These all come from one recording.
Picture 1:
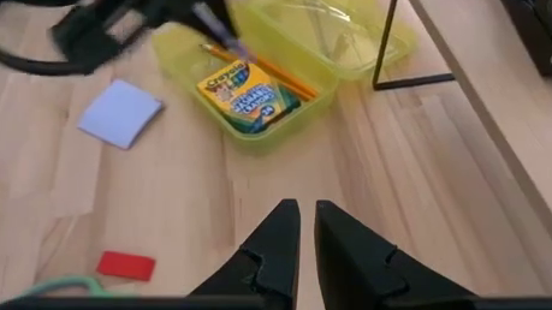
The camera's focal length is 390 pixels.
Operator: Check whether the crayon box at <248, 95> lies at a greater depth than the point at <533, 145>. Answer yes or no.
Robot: Yes
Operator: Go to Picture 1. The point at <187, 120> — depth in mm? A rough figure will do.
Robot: The camera is separated from the point at <187, 120> by 454 mm.
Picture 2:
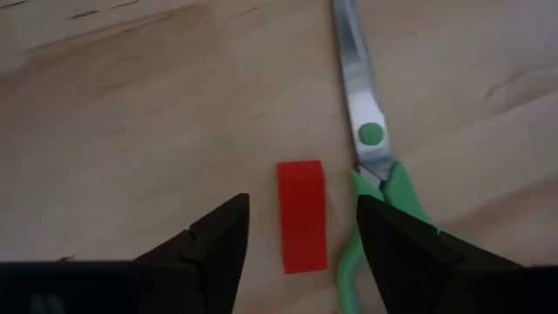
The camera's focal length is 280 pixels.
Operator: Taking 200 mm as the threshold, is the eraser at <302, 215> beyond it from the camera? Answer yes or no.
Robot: No
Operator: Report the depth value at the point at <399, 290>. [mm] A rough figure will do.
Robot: The distance from the camera to the point at <399, 290> comes out to 76 mm.
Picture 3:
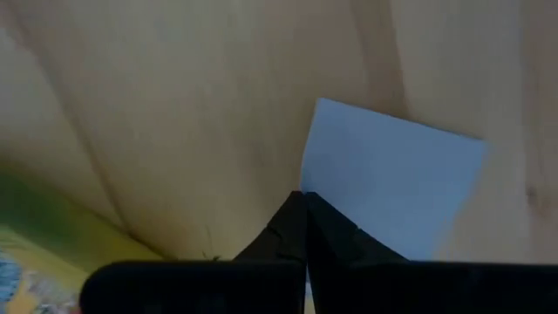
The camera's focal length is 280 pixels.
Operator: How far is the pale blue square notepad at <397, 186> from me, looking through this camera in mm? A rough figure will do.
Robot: The photo places the pale blue square notepad at <397, 186> at a depth of 118 mm.
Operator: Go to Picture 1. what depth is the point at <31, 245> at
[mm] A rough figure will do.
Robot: The depth of the point at <31, 245> is 374 mm.
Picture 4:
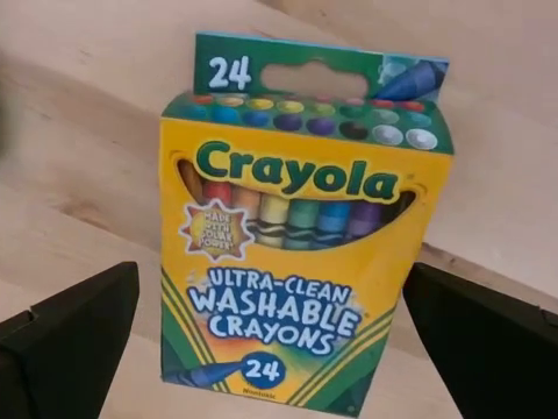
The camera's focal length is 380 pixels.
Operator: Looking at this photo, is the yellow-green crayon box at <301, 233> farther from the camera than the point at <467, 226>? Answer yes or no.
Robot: No
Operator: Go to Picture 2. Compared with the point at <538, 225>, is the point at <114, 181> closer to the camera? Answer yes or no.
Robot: Yes
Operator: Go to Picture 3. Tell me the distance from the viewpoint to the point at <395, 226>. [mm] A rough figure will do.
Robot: Measured from the camera, the point at <395, 226> is 123 mm away.
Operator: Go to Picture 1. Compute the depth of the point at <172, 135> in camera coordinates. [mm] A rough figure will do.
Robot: From the lens, the point at <172, 135> is about 443 mm away.
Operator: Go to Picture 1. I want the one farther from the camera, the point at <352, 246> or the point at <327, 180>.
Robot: Of the point at <352, 246> and the point at <327, 180>, the one with the larger depth is the point at <327, 180>.
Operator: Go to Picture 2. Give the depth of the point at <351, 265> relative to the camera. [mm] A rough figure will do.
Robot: From the lens, the point at <351, 265> is about 132 mm away.
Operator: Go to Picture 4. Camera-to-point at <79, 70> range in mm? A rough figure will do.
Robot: The point at <79, 70> lies at roughly 105 mm from the camera.
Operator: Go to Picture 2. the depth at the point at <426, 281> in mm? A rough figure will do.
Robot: The distance from the camera to the point at <426, 281> is 65 mm.
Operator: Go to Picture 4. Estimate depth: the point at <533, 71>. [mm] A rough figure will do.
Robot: The distance between the lens and the point at <533, 71> is 98 mm.
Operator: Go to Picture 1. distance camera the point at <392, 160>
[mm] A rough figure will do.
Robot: The distance between the lens and the point at <392, 160> is 408 mm.
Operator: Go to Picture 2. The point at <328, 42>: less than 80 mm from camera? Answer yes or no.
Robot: No
